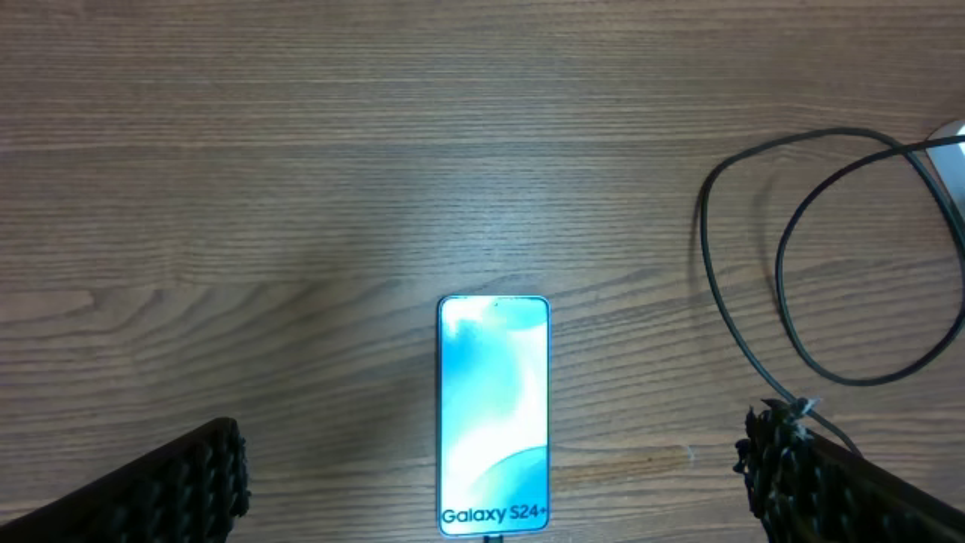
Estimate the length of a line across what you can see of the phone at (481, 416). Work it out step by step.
Actual span ~ 7.4 cm
Edges: (438, 416), (548, 416)
Span in the image = 548 - 438 = 110 px
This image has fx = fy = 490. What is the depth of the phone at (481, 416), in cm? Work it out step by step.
Depth = focal length * actual span / span in the image = 490 * 7.4 / 110 = 33.0 cm
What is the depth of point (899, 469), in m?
0.384
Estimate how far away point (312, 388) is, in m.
0.318
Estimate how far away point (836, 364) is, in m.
0.379
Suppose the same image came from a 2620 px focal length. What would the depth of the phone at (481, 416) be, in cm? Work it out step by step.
Depth = focal length * actual span / span in the image = 2620 * 7.4 / 110 = 176.3 cm
